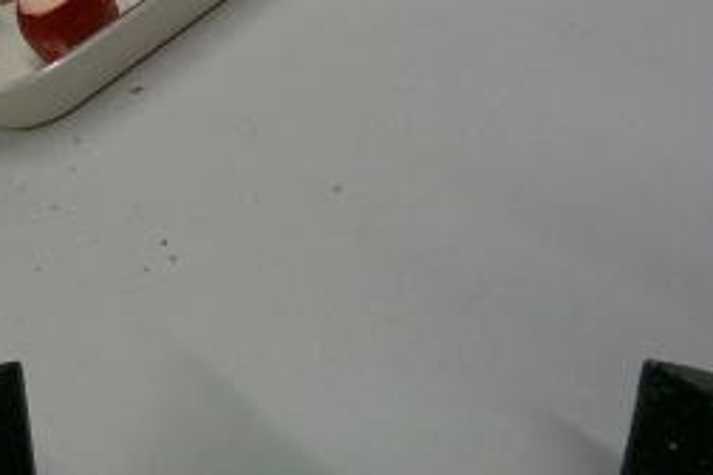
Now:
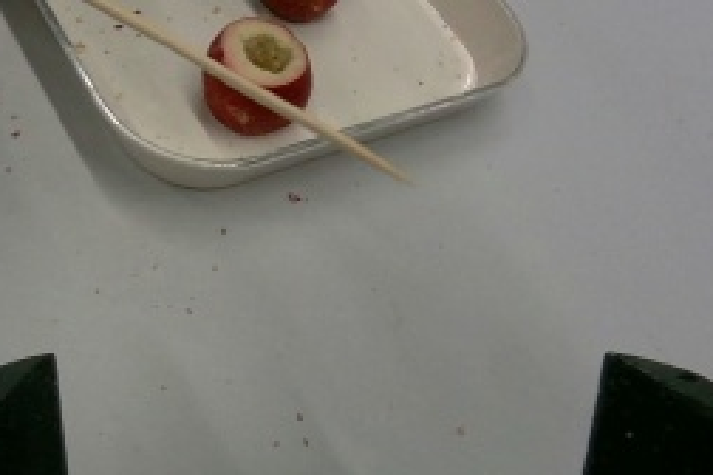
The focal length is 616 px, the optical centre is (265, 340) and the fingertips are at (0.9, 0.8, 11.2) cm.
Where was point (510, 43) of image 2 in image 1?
out of view
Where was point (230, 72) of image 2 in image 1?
[32, 0]
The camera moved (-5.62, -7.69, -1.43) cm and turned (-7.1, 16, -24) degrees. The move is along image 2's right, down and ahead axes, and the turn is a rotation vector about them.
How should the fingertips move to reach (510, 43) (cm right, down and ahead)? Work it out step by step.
Same point in image 1: out of view, so can't triangulate
Depth by eye ≈ 20.7 cm
Right of the camera = (x - centre x) · depth / focal length = (510 - 265) · 20.7 / 616 = 8.2 cm
Down from the camera = (y - centre y) · depth / focal length = (43 - 340) · 20.7 / 616 = -10.0 cm
Offset = (right, down, depth) - fingertips = (8.2, -10.0, 20.7) - (0.9, 0.8, 11.2) = (7.3, -10.8, 9.5) cm
Between the fingers? no
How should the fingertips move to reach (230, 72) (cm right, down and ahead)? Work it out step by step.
Same point in image 1: (32, 0)
Lens distortion: small
Corrected for the turn = (32, 0) rotated by (7.1, -16, 24) degrees = (4, -284)
Parallax in y = -284 - 72 = -356 px
Pixels from centre = -284 - 340 = -624 px
Depth = (focal length · move down - pixels from centre · move ahead) / parallax = (616 · (-7.69) - (-624) · (-1.43)) / (-356) = (-4737.04 - 892.32) / (-356) = -5629.36 / (-356) = 15.8 cm
Right of the camera = (x - centre x) · depth / focal length = (230 - 265) · 15.8 / 616 = -0.9 cm
Down from the camera = (y - centre y) · depth / focal length = (72 - 340) · 15.8 / 616 = -6.9 cm
Offset = (right, down, depth) - fingertips = (-0.9, -6.9, 15.8) - (0.9, 0.8, 11.2) = (-1.8, -7.7, 4.6) cm
Between the fingers? no
